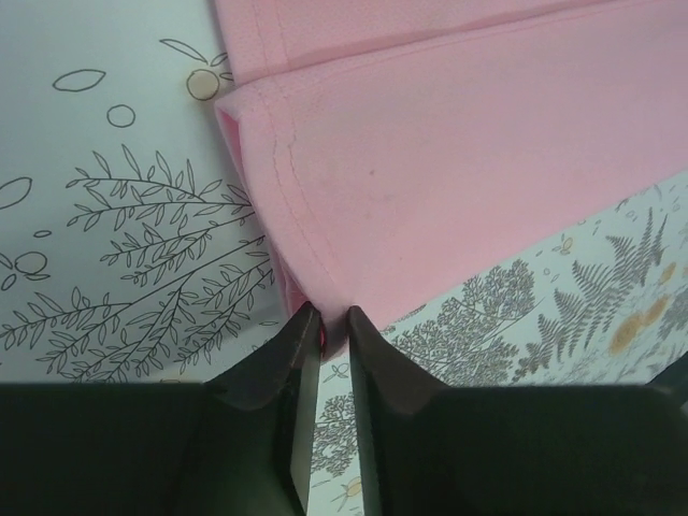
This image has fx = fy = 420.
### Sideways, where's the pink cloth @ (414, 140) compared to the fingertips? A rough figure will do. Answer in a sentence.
I'd say 1 inch to the right.

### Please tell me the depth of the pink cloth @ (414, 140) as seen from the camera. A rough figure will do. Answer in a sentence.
The camera is 6 inches from the pink cloth @ (414, 140).

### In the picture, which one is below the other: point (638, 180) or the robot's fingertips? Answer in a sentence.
The robot's fingertips appear below point (638, 180) in the picture.

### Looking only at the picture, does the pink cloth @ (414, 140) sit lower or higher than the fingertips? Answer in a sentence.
The pink cloth @ (414, 140) is higher in the picture.

